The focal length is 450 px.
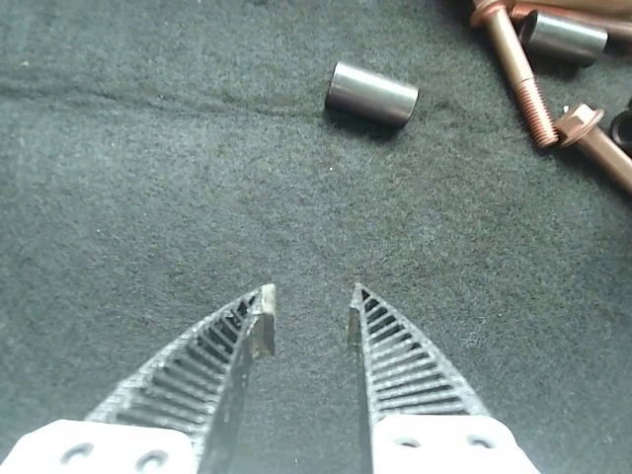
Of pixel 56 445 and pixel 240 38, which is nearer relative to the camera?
pixel 56 445

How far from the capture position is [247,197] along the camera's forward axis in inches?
6.45

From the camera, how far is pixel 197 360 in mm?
95

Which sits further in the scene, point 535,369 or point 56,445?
point 535,369

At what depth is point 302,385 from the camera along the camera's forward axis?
14.8 cm

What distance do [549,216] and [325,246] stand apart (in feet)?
0.303

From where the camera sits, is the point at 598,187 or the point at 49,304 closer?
the point at 49,304

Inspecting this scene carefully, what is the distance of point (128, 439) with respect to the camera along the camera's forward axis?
0.228ft

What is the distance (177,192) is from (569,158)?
16.0 centimetres

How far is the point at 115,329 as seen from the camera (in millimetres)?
145

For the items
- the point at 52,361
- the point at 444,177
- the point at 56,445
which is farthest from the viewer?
the point at 444,177

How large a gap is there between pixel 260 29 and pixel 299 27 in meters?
0.017

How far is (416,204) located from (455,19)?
0.306ft

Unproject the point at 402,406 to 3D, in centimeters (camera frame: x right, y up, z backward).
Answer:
(1.7, -3.2, -8.2)

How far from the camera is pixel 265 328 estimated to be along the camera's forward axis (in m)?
0.118

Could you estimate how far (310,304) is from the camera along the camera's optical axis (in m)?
0.156

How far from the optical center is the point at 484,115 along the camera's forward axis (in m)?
0.190

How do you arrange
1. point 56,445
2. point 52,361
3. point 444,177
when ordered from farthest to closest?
1. point 444,177
2. point 52,361
3. point 56,445

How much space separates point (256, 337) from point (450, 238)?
0.092 meters

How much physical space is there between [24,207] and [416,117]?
14.9cm

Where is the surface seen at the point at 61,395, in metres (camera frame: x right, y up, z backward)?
(-0.075, -0.050, -0.137)

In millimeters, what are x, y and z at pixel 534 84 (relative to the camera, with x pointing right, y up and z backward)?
(95, 61, -189)

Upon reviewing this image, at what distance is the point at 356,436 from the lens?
146 mm
